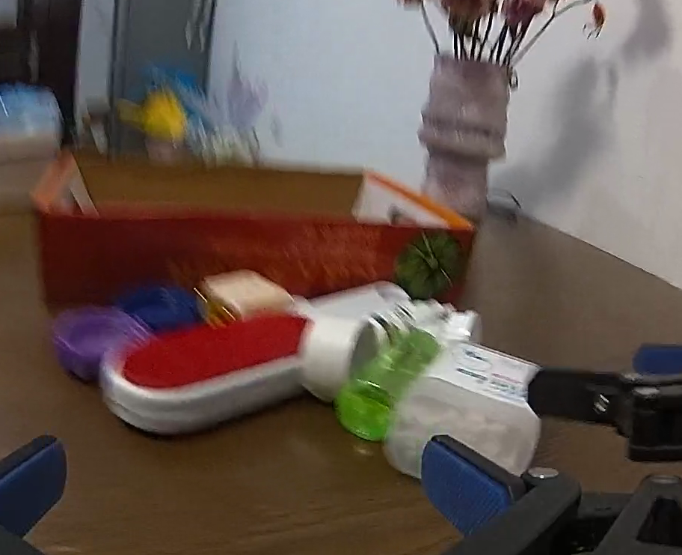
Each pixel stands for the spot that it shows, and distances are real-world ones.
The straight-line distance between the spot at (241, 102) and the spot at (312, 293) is 2240 millimeters.
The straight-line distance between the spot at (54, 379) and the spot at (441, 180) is 665 millimeters.
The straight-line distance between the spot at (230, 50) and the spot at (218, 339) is 2641 millimeters.
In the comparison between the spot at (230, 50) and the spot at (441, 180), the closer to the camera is the spot at (441, 180).
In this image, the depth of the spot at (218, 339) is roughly 279 millimeters.
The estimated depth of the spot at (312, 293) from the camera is 409 millimeters.
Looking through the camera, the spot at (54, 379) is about 265 millimeters away.
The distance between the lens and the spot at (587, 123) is 833 millimeters.
